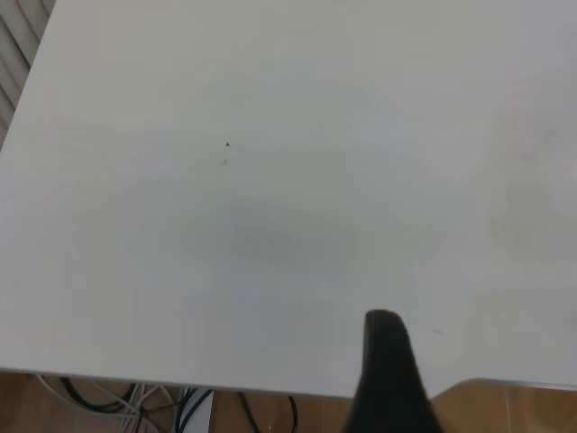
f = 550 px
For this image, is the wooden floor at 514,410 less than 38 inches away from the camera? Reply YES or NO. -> NO.
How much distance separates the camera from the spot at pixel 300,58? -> 24.6 inches.
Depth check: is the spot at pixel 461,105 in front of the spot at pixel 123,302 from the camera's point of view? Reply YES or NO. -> NO.
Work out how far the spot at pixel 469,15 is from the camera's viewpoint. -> 25.8 inches.
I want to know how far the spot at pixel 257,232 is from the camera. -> 20.7 inches.
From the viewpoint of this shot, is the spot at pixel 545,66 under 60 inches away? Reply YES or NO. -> YES.
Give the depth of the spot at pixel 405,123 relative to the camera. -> 23.1 inches.
